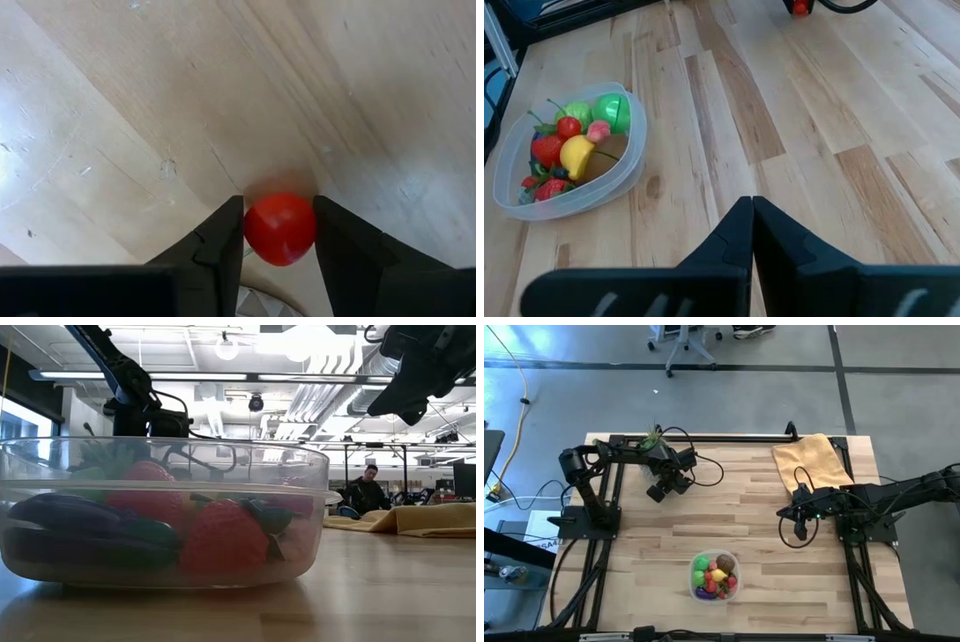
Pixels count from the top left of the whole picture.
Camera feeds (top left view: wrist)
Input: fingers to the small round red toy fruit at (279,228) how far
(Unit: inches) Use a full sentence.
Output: Measured from the fingertips, the small round red toy fruit at (279,228) is 0.7 inches away.
